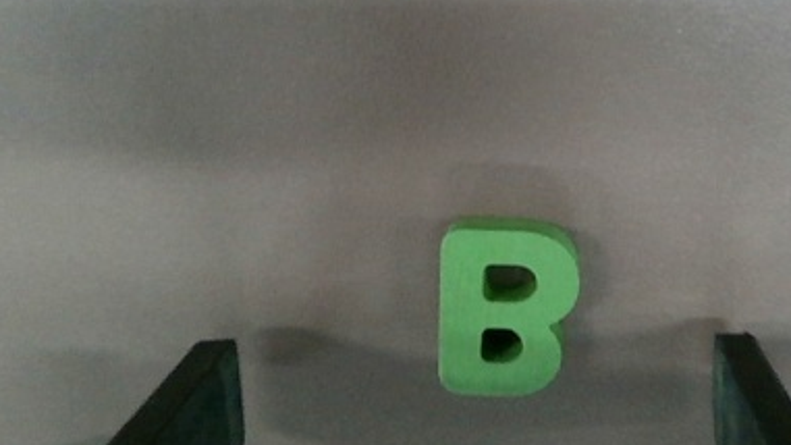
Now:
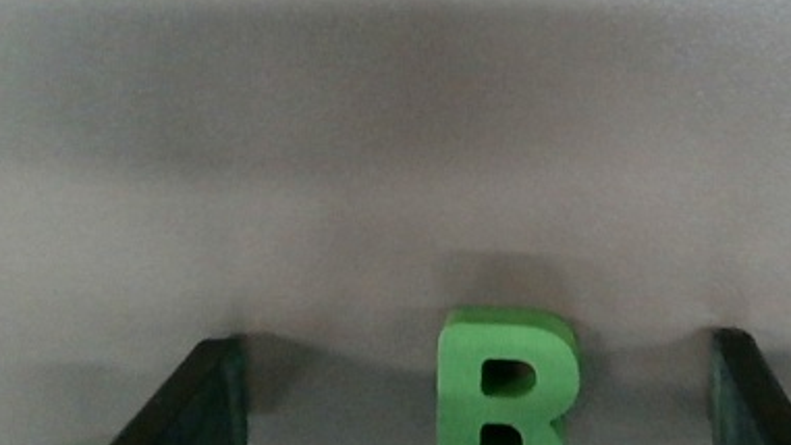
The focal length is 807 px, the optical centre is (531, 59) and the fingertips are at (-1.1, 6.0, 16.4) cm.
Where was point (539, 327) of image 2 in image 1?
[539, 233]
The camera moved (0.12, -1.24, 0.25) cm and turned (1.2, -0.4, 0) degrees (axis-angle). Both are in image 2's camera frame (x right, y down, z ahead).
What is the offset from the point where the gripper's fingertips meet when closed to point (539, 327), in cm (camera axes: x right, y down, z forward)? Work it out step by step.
Same point in image 1: (539, 233)
Lens distortion: small
Corrected for the turn = (539, 233) rotated by (-1.2, 0.4, 0) degrees = (545, 251)
Disparity in y = 251 − 327 = -76 px
Pixels from centre = 251 − 59 = 192 px
Depth = (focal length × move down − pixels from centre × move ahead) ÷ disparity = (807 × (-1.24) − 192 × 0.25) ÷ (-76) = (-1000.68 − 48) ÷ (-76) = -1048.68 ÷ (-76) = 13.8 cm
Right of the camera = (x − centre x) × depth ÷ focal length = (539 − 531) × 13.8 ÷ 807 = 0.1 cm
Down from the camera = (y − centre y) × depth ÷ focal length = (327 − 59) × 13.8 ÷ 807 = 4.6 cm
From the fingertips = (right, down, depth) − fingertips = (0.1, 4.6, 13.8) − (-1.1, 6.0, 16.4) = (1.2, -1.4, -2.6) cm
Between the fingers? maybe
